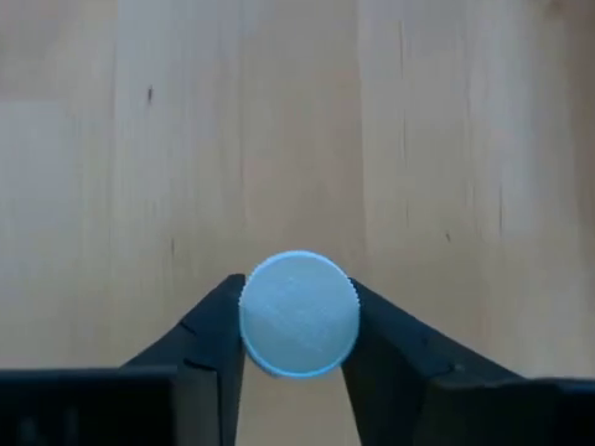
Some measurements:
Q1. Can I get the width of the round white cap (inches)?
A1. 1.0

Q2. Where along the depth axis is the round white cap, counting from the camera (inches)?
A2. 3.4

